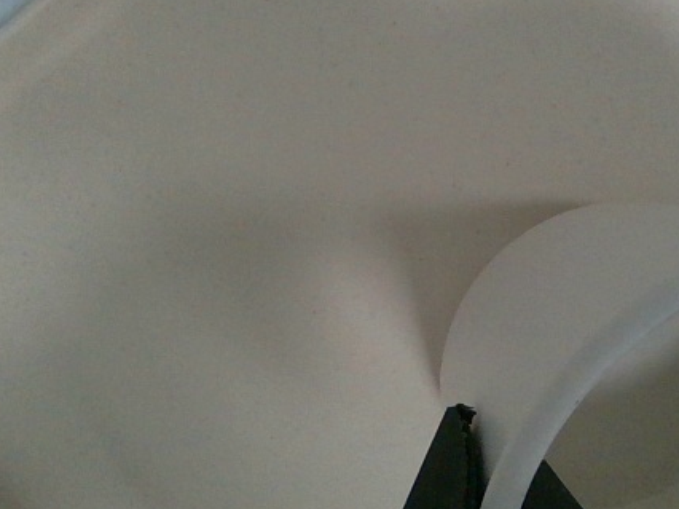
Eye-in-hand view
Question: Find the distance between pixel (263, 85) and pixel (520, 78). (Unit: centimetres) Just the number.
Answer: 6.2

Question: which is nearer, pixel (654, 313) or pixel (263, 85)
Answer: pixel (654, 313)

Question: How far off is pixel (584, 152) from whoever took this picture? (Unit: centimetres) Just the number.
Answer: 15.0

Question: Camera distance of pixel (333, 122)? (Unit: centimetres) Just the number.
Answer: 15.6

